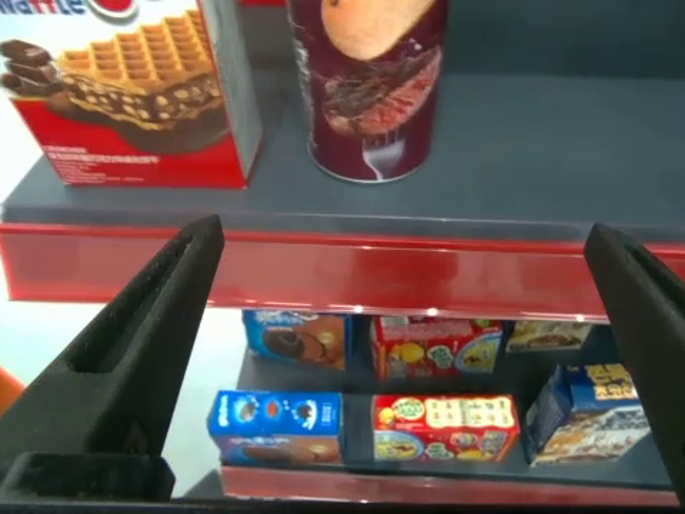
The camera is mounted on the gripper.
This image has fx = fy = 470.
Input: Find out if point 331,259 is farther than 36 cm from the camera
(yes/no)
Output: No
Input: I'd like to know which is nearer the camera: the red edge strip at 396,266 or point 584,74.
Output: The red edge strip at 396,266
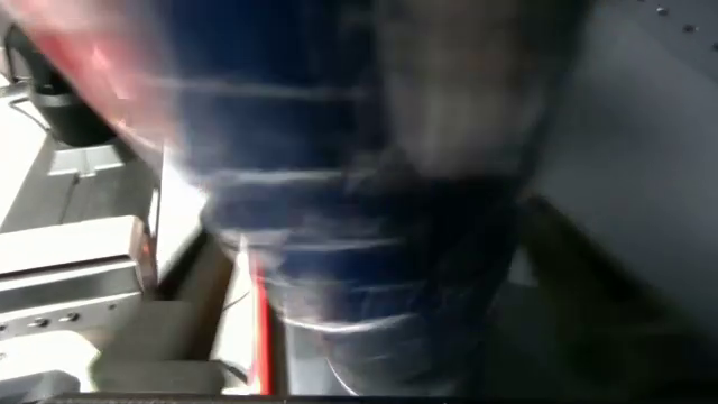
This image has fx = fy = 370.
Input: Find out if point 711,56 is farther than 50 cm from the camera
(yes/no)
Output: No
Input: I'd like to know which is nearer the camera: point 93,249 or point 698,272.
Output: Point 698,272
